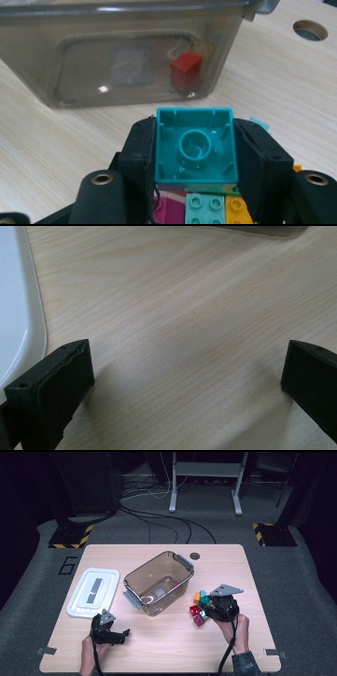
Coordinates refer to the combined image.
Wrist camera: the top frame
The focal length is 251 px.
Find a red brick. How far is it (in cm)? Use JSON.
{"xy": [186, 70], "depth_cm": 23.6}
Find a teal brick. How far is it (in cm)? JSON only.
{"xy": [195, 145], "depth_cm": 9.4}
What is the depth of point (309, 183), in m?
0.06
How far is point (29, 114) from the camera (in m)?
0.27
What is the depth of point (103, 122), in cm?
26.6
